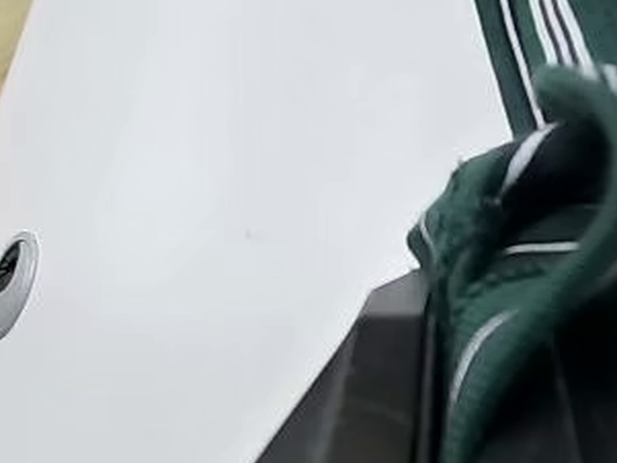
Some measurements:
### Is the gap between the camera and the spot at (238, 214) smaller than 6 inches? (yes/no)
No

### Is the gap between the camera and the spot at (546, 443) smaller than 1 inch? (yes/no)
No

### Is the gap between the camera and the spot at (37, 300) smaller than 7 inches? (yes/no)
No

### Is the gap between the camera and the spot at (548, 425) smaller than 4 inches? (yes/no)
Yes

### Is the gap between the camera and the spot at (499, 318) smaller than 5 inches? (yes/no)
Yes

